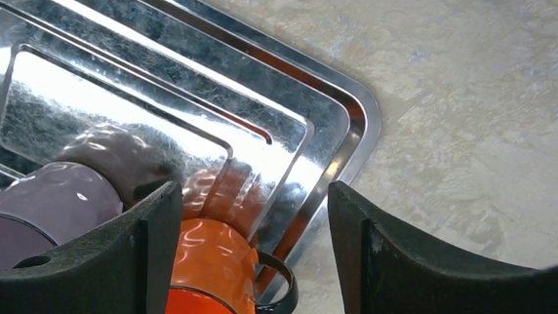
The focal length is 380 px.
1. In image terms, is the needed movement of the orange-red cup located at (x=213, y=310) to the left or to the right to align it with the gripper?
Right.
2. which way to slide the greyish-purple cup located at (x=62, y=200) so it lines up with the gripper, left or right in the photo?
Right.
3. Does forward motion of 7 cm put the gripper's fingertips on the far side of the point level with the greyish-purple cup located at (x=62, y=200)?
Yes.
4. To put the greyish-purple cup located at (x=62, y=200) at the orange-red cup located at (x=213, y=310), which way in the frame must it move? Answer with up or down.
Down.
